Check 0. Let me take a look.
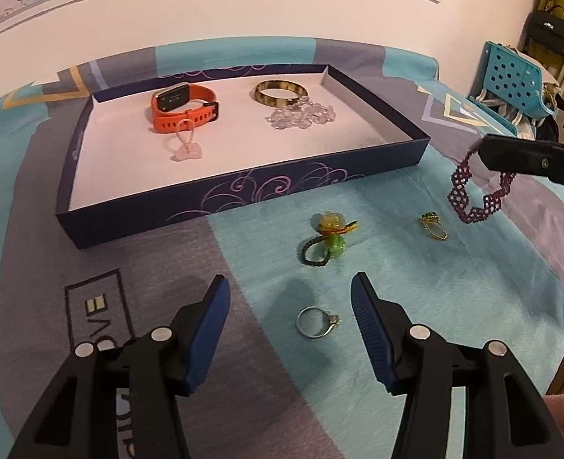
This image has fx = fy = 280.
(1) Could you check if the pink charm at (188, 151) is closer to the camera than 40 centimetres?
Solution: yes
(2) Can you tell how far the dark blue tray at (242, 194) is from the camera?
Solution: 17.2 centimetres
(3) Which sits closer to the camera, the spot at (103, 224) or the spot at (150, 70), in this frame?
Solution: the spot at (103, 224)
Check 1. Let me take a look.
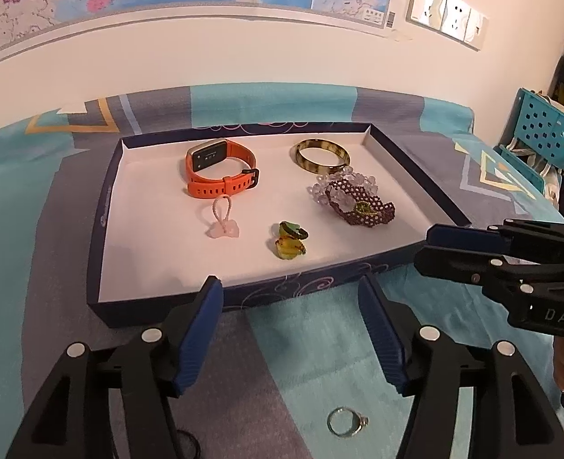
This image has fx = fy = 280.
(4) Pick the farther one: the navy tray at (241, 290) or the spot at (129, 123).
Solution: the spot at (129, 123)
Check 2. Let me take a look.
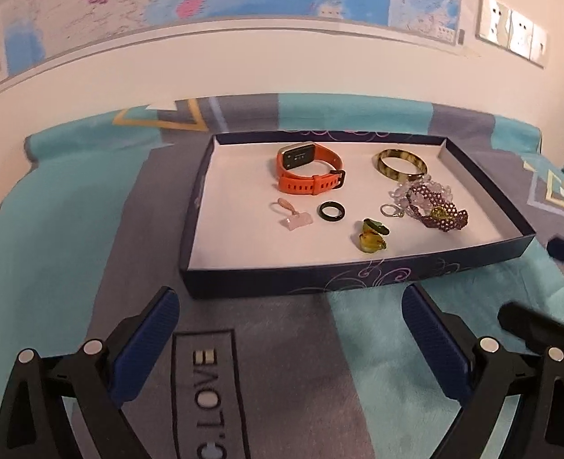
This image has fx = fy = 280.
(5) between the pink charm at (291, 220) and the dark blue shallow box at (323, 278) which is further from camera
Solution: the pink charm
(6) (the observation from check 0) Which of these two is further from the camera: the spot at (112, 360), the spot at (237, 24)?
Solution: the spot at (237, 24)
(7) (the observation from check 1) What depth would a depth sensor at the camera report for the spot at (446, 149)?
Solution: 37.5 centimetres
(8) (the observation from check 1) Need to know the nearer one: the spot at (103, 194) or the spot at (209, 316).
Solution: the spot at (209, 316)
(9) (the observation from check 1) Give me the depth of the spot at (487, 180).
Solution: 33.3 centimetres
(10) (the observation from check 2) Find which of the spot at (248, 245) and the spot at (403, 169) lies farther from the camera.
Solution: the spot at (403, 169)
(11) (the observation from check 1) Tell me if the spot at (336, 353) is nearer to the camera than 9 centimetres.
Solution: no
